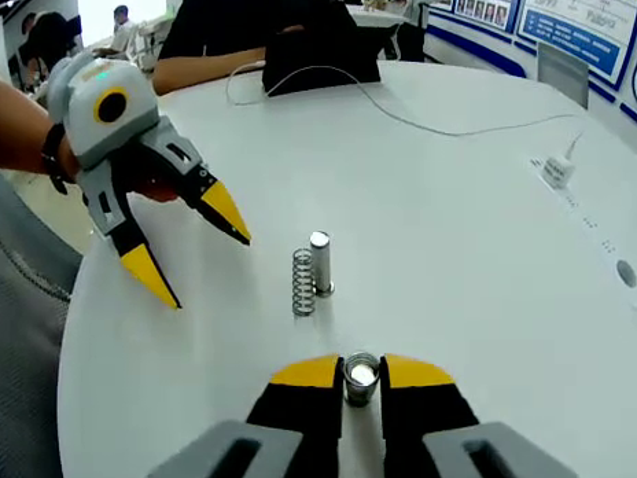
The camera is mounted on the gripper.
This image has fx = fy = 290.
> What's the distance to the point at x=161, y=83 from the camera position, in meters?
around 0.531 meters
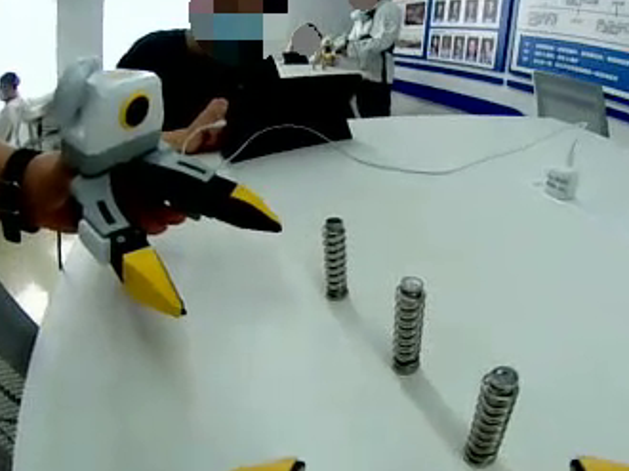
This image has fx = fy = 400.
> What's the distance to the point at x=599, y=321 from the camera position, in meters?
around 0.233 meters
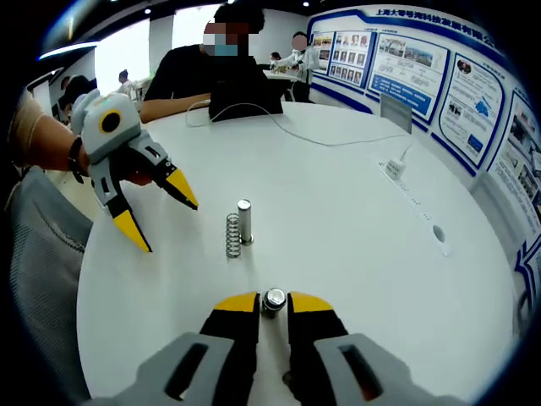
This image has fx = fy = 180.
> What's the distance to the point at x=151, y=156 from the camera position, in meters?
around 0.161 meters
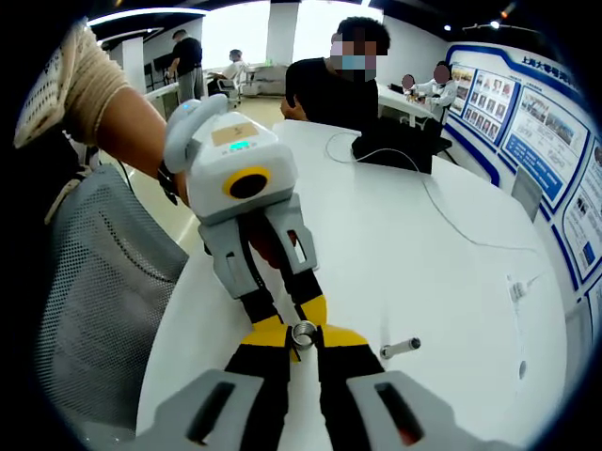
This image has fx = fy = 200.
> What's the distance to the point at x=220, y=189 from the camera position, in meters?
around 0.102 meters
